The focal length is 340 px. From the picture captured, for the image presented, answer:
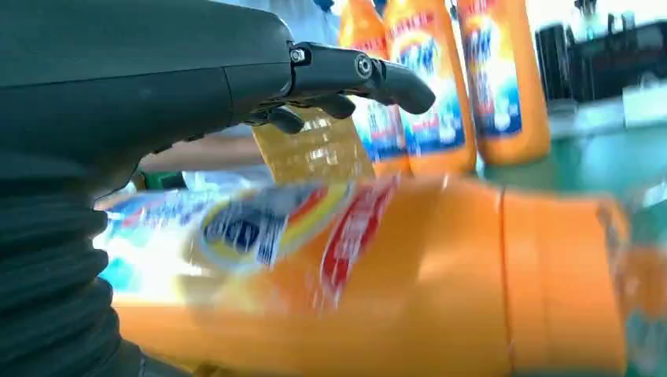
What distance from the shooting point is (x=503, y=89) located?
418 millimetres

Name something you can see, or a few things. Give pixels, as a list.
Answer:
- bottle (408, 276)

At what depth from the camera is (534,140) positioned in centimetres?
42.0

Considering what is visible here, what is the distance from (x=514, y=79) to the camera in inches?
16.17
